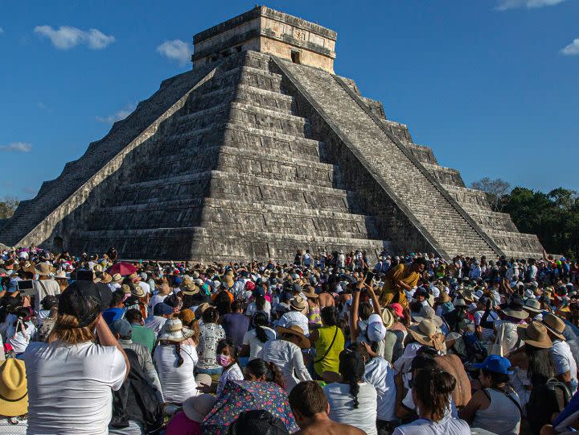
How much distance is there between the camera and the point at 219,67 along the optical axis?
3333 cm

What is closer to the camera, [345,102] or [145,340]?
[145,340]

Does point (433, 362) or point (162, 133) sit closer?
point (433, 362)

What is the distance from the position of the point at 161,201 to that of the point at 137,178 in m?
4.99

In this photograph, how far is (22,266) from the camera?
11568mm

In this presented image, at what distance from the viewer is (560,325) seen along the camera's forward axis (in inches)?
234

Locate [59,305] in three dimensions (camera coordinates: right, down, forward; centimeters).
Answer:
(-124, 47, 326)

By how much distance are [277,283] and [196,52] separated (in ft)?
91.8

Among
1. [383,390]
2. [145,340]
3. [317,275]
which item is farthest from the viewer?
[317,275]

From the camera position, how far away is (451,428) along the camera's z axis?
3.50 meters

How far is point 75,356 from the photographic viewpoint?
3.18 m

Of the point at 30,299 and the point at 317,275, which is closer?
the point at 30,299

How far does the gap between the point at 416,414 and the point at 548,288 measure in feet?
26.2

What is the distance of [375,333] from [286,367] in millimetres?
1049

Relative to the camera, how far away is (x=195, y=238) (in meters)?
21.2

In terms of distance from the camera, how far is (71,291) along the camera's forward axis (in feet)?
10.5

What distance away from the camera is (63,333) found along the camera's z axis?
322cm

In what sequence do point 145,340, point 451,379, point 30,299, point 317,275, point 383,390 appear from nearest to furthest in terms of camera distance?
1. point 451,379
2. point 383,390
3. point 145,340
4. point 30,299
5. point 317,275

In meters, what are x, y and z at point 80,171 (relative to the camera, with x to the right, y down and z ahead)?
(-10.97, -2.38, 31.68)

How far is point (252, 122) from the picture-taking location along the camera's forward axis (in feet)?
91.3

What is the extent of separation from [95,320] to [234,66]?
101ft

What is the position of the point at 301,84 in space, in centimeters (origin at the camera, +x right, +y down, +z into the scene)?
(62, -702, 3237)

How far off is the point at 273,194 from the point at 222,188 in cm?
248
